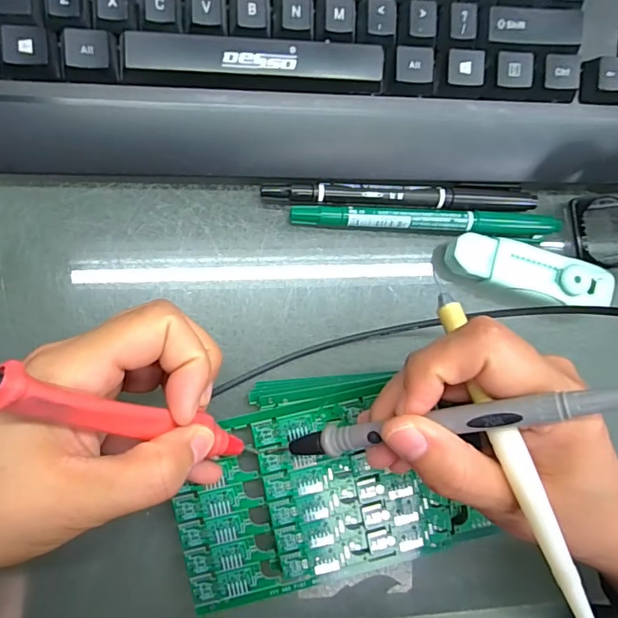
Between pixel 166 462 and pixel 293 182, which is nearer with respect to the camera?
pixel 166 462

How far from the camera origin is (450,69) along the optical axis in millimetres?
238

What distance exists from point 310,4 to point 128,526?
255mm

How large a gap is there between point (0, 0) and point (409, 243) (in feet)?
0.683

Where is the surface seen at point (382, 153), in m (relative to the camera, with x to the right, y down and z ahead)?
(0.034, -0.074, 0.244)

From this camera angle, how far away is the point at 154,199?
0.753 feet

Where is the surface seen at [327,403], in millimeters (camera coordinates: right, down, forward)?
(8, 47, 231)

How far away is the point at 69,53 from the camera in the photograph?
198mm

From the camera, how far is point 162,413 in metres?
0.162

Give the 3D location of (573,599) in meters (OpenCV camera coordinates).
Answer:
(0.089, 0.099, 0.163)

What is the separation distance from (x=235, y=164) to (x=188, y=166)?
0.022 m

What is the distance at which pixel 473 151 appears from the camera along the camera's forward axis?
0.257 metres

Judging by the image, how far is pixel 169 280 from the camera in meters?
0.228

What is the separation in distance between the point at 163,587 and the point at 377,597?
4.31 inches

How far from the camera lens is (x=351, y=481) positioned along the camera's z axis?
22.8 centimetres

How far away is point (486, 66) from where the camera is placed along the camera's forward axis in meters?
0.242

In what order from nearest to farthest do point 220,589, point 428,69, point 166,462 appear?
point 166,462 → point 220,589 → point 428,69

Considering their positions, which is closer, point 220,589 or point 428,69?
point 220,589

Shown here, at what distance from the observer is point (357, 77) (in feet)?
0.744

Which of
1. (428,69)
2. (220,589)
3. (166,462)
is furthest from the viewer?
(428,69)

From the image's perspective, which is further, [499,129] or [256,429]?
[499,129]

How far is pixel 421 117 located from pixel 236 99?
0.088 meters

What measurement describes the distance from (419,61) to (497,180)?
0.239ft
